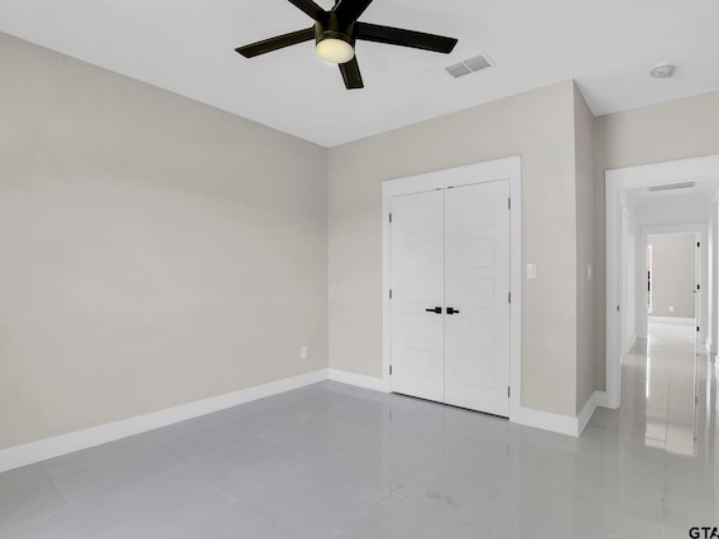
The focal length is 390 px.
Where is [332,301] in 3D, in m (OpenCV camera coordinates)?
(-0.33, 0.39, 4.83)

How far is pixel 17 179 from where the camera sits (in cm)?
254

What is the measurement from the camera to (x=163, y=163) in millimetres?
3288

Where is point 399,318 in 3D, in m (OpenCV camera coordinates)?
(0.44, 0.54, 4.26)

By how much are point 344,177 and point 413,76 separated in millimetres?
1777

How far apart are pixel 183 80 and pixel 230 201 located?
1.11m

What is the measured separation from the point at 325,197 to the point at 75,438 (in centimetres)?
341

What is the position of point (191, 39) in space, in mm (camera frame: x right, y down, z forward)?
(-1145, -1566, 2615)

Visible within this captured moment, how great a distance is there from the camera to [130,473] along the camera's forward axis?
249 cm

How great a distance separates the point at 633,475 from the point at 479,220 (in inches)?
87.4

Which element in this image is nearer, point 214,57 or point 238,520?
point 238,520

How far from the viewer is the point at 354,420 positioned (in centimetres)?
345

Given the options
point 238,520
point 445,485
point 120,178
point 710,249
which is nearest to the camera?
point 238,520

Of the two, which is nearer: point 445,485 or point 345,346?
point 445,485

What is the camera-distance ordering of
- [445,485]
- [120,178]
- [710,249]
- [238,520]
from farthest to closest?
[710,249] > [120,178] > [445,485] > [238,520]

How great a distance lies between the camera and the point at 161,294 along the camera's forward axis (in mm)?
3261

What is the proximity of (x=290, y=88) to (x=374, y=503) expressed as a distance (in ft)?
10.4

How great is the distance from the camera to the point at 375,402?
398 centimetres

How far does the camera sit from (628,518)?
2115 millimetres

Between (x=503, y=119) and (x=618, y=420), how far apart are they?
287 centimetres

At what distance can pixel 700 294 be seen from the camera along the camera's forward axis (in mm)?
7066

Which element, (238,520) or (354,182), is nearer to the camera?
(238,520)

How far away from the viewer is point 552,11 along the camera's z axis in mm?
2371
